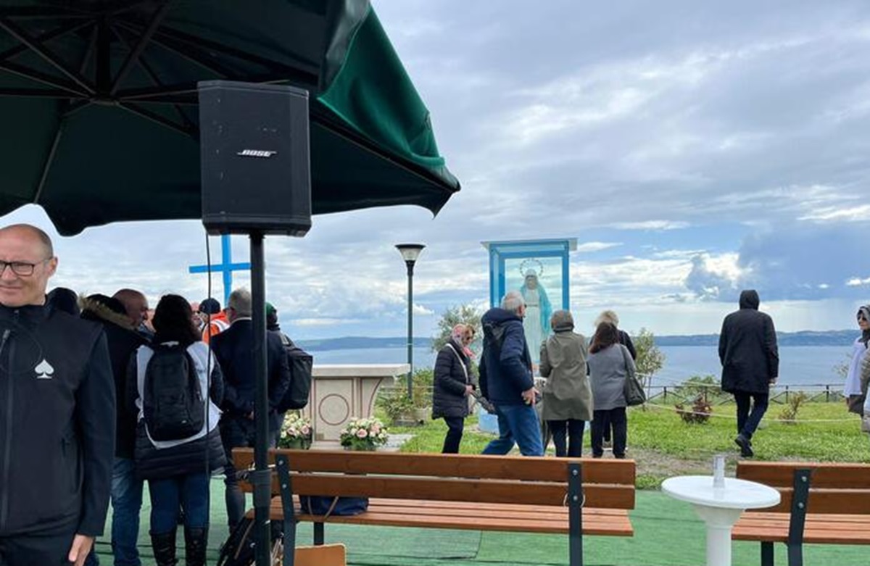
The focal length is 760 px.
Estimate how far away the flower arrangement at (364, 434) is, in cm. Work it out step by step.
Edges: (340, 434), (388, 434)
Physical size ≈ 27.4 cm
Apparent size = 388 − 340 = 48 px
Depth = focal length × physical size / apparent size = 760 × 27.4 / 48 = 433.8 cm
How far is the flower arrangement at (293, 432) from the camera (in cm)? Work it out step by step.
Edges: (295, 411), (295, 449)
Physical size ≈ 21.2 cm
Apparent size = 449 − 411 = 38 px
Depth = focal length × physical size / apparent size = 760 × 21.2 / 38 = 424.0 cm
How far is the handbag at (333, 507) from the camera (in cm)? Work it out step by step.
Edges: (300, 506), (368, 506)
Physical size ≈ 33.7 cm
Apparent size = 368 − 300 = 68 px
Depth = focal length × physical size / apparent size = 760 × 33.7 / 68 = 376.6 cm
